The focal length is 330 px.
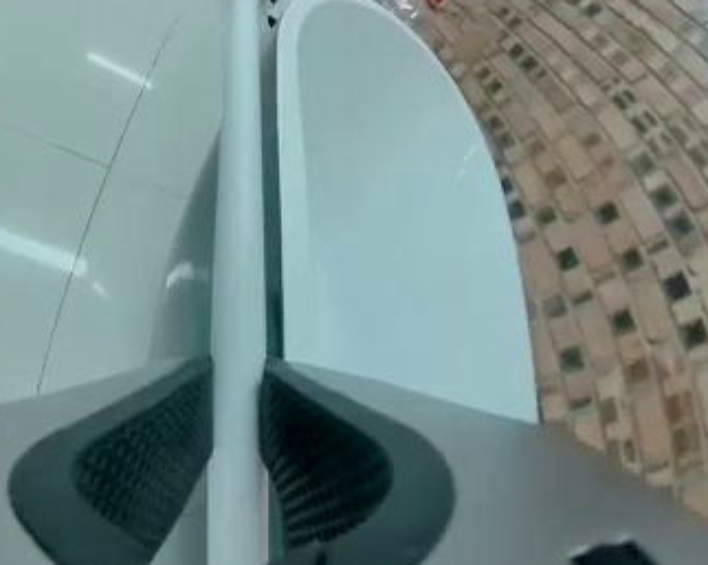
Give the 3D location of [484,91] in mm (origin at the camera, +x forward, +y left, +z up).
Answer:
(920, -429, 544)

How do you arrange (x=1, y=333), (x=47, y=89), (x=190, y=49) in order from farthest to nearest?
(x=190, y=49)
(x=47, y=89)
(x=1, y=333)

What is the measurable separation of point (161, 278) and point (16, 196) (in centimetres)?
39.6

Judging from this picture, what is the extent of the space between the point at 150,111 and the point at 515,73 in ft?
3.67

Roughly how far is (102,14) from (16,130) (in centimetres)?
70.2

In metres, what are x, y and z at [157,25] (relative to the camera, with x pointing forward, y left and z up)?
(0.910, 0.747, 1.029)

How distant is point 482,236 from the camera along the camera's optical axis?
0.79 m

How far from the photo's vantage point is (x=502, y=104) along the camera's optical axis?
0.88 m

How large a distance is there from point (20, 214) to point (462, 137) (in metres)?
1.07

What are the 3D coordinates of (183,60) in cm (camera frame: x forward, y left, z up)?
(96.0, 61.7, 84.1)

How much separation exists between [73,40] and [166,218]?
737mm

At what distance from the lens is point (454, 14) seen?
1017 mm

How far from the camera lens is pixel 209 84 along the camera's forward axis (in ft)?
3.35

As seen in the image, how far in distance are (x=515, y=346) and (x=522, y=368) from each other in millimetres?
46

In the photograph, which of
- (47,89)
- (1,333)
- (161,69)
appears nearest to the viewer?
(1,333)

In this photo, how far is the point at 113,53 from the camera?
72.9 centimetres

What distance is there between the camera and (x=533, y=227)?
0.80 meters

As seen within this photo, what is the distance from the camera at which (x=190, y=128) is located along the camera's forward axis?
0.89m

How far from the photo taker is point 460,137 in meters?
0.80

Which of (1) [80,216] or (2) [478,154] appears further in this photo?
(2) [478,154]

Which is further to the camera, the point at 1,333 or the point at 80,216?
the point at 80,216

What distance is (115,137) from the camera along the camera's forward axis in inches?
26.88
